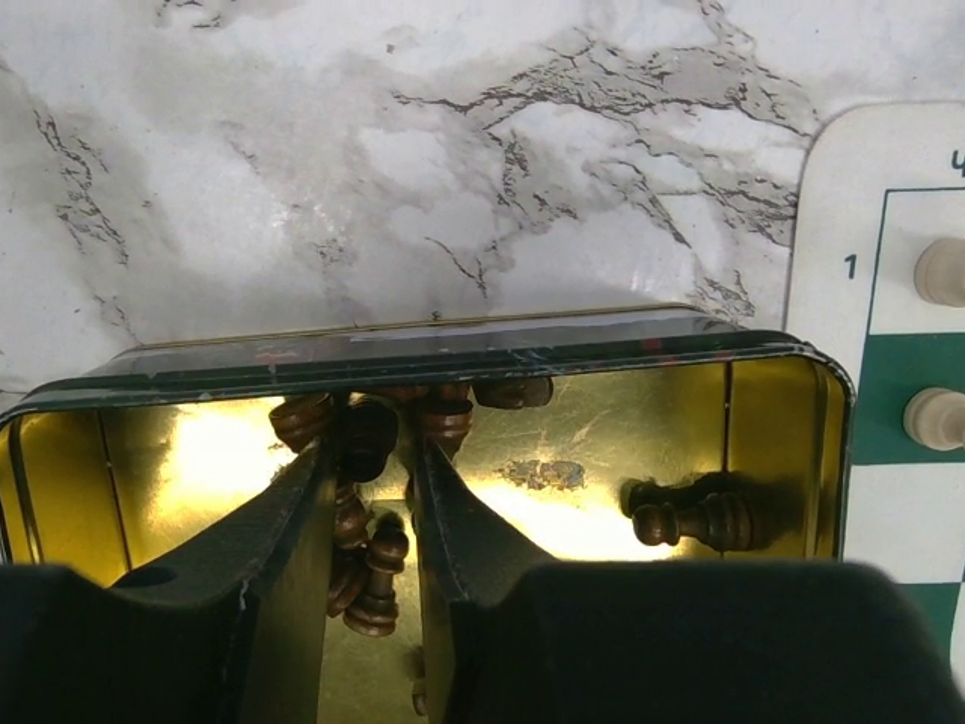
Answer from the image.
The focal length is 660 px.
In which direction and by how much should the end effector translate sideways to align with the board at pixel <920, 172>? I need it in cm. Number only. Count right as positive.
14
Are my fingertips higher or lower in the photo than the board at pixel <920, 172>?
Lower
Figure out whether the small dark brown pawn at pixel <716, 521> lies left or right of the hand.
right
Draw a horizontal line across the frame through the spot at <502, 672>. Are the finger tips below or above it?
Above
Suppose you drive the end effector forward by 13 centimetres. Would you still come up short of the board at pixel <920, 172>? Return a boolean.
False
